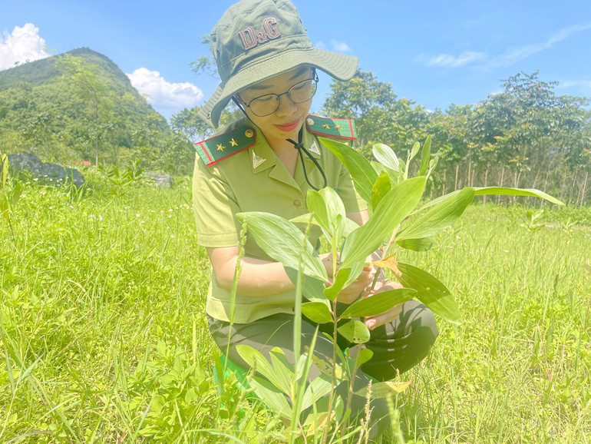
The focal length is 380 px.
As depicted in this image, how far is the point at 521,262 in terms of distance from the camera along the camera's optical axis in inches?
90.6

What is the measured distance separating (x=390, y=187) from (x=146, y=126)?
3660 centimetres

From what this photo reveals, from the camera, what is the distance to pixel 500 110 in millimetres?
14945

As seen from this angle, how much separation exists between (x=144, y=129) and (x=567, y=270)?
29.5m

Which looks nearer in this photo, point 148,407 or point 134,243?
point 148,407

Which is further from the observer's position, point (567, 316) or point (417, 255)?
point (417, 255)

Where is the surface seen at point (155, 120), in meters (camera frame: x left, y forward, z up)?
(14.98, 40.31, 10.88)

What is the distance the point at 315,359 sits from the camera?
2.10 ft

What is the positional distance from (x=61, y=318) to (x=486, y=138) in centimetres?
1668

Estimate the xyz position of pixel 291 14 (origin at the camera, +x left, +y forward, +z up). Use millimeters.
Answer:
(13, 1162, 640)

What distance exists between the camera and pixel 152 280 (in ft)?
5.70

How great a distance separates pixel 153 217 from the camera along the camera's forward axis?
9.66ft

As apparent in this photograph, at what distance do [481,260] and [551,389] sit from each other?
1.22 metres

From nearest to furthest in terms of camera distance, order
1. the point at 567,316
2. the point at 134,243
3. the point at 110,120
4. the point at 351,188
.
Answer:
the point at 351,188 < the point at 567,316 < the point at 134,243 < the point at 110,120

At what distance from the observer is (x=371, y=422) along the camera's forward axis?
1.01m

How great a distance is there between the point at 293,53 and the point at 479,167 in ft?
53.7

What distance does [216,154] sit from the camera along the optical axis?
1223 mm

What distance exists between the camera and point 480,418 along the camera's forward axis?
1011mm

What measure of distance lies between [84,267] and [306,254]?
1522mm

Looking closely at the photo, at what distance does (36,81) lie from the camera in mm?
76688

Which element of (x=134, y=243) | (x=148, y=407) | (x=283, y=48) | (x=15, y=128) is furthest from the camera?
(x=15, y=128)

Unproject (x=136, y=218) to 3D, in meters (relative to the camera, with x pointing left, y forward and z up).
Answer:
(1.13, 2.67, 0.02)

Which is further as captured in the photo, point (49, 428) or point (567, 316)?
point (567, 316)
